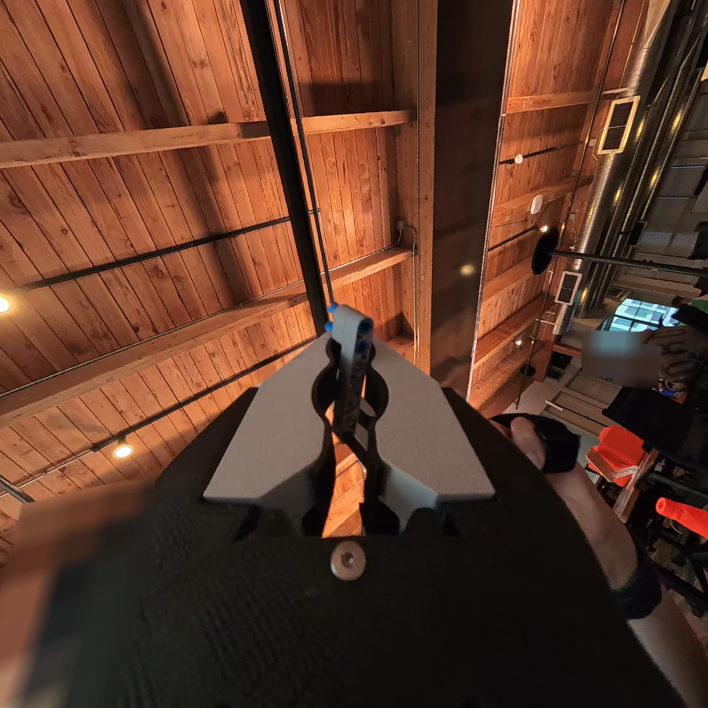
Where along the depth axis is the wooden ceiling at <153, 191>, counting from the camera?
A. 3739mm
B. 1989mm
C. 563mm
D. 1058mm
B. 1989mm
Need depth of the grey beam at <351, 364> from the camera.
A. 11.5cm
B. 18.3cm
A. 11.5cm
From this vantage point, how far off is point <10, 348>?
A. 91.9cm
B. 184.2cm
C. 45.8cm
B. 184.2cm
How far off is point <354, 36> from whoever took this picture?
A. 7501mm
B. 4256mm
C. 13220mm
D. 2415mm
D. 2415mm
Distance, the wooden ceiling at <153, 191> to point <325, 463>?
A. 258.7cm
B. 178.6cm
A. 258.7cm
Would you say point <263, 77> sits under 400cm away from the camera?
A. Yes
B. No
A. Yes
